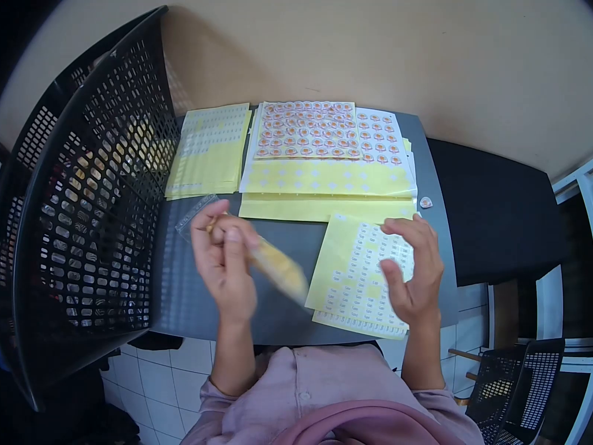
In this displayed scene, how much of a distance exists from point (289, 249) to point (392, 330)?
0.224m

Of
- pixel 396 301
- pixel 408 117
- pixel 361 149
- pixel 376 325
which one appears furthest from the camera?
pixel 408 117

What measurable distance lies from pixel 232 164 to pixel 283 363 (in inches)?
14.23

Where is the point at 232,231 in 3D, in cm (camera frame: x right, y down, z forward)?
(-5.5, 0.7, 18.7)

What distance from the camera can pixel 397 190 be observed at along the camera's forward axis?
15.35 inches

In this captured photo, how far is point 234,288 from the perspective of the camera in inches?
7.27

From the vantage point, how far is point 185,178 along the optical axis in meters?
0.428

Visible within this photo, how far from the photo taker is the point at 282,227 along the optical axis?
15.12 inches

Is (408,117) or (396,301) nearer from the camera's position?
(396,301)

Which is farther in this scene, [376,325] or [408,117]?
[408,117]

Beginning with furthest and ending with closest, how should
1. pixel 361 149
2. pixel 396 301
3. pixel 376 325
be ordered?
pixel 361 149, pixel 376 325, pixel 396 301

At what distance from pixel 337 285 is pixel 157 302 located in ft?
1.102

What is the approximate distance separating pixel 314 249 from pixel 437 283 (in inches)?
8.45

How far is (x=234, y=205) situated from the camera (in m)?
0.407

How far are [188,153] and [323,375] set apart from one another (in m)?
0.488

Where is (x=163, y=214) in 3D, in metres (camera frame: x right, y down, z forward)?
(-0.269, -0.019, 0.406)

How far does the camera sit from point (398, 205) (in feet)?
1.305

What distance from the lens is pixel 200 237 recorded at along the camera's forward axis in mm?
185

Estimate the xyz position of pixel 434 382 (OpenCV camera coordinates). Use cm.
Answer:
(19.4, 23.4, 22.5)

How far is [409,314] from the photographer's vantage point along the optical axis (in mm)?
196

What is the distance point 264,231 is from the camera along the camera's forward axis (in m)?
0.383

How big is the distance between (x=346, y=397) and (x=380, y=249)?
25.5 cm
